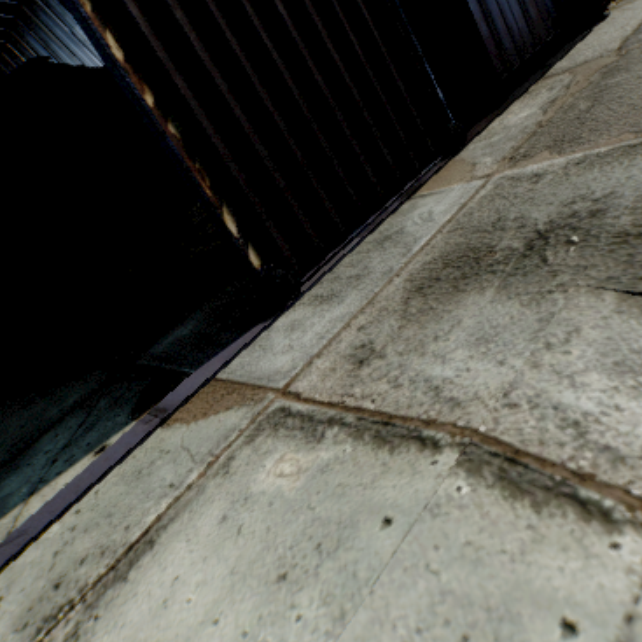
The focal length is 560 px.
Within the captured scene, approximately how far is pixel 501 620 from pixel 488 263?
3.26 m

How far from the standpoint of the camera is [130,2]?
6040 mm

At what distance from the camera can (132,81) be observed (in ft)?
19.9

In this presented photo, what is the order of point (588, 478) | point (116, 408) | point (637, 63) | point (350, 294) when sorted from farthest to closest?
point (637, 63), point (116, 408), point (350, 294), point (588, 478)

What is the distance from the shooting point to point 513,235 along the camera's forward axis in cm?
536

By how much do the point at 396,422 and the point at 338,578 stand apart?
1.15 m

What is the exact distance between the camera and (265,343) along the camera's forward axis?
21.3 ft

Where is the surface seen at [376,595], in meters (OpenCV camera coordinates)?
(0.29, 1.36, 2.89)

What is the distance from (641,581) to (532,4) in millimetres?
11686

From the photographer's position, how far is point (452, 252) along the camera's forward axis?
580cm

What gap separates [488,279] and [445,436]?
1.89 metres

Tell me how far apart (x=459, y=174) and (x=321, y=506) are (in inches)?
229

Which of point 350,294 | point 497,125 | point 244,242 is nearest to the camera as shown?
point 350,294

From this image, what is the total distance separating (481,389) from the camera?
147 inches

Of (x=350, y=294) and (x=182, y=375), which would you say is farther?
(x=182, y=375)

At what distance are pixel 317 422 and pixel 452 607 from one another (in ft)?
6.44

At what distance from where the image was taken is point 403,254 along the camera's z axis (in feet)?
21.4

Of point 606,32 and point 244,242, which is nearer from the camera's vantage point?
point 244,242

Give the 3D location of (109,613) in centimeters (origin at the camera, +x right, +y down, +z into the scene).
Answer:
(-139, 193, 396)

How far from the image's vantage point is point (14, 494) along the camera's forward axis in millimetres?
6765

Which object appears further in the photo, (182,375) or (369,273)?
(182,375)

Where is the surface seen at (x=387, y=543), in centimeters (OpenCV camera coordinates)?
(37, 119, 311)

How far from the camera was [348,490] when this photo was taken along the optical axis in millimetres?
3631
